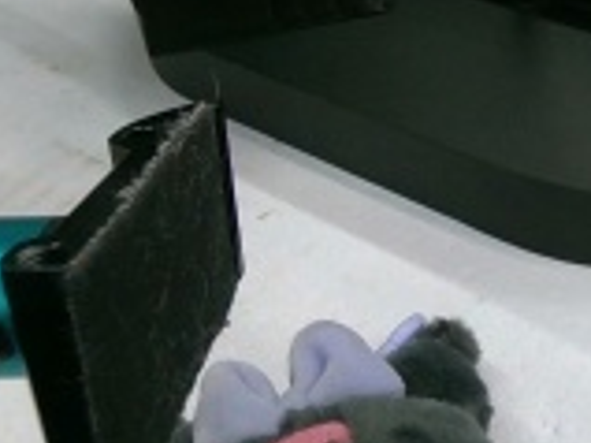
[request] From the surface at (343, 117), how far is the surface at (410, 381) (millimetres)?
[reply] 113 mm.
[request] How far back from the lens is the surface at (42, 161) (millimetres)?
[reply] 319 mm.
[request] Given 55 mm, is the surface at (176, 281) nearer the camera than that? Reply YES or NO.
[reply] NO.
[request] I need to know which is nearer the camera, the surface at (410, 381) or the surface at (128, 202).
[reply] The surface at (128, 202).
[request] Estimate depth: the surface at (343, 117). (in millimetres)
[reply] 271 mm.
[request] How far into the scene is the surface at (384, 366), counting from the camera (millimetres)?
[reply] 175 mm.
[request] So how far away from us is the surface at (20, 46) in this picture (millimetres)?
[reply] 387 mm.
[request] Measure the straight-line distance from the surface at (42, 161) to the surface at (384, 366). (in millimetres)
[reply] 189 mm.
